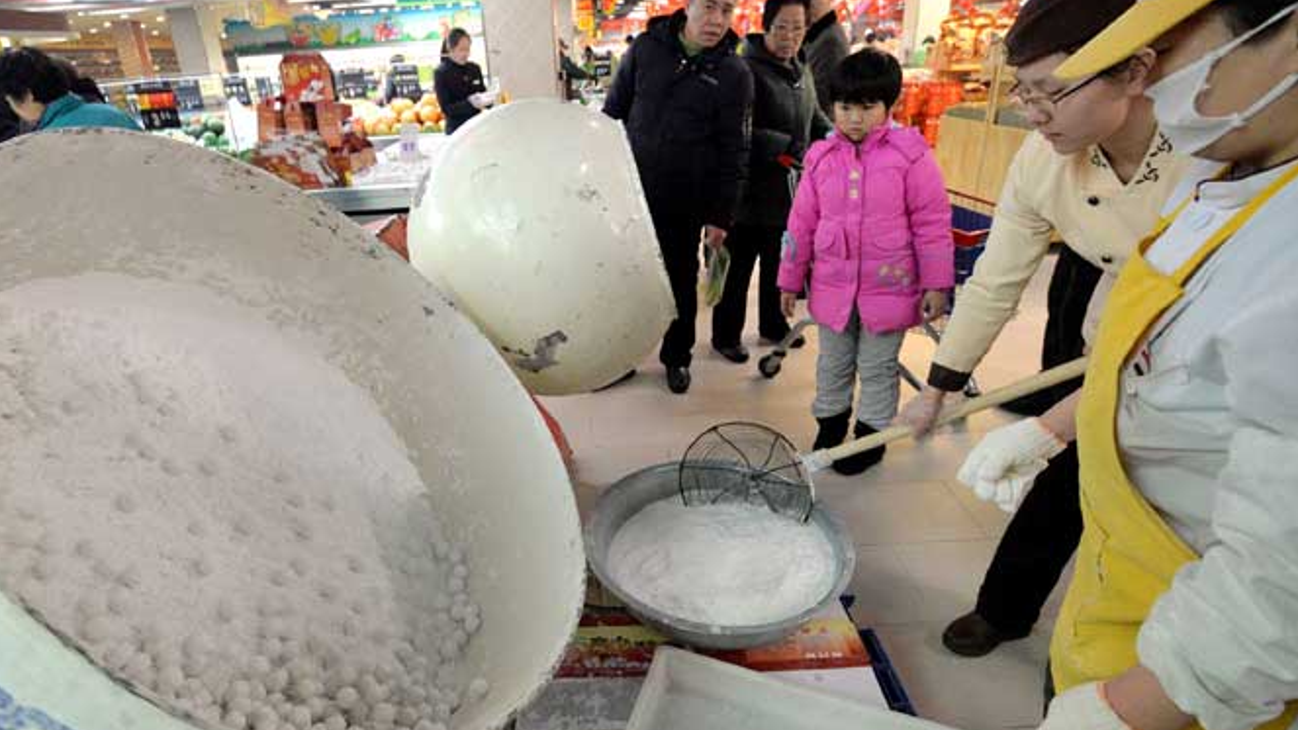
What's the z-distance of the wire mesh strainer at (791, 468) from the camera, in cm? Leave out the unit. 160.5
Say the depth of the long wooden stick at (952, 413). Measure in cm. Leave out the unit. 142.2
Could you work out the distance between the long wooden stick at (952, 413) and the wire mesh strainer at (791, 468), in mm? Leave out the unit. 313
